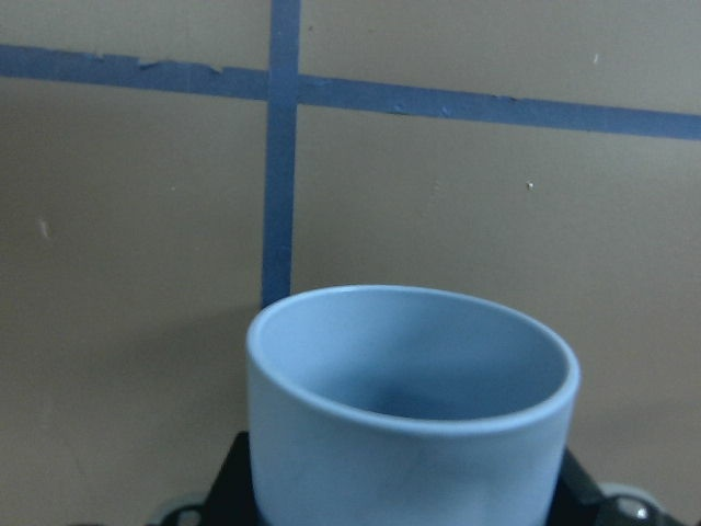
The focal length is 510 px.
(1) Depth to the cup, please. Roughly is fine.
Solution: About 17 centimetres
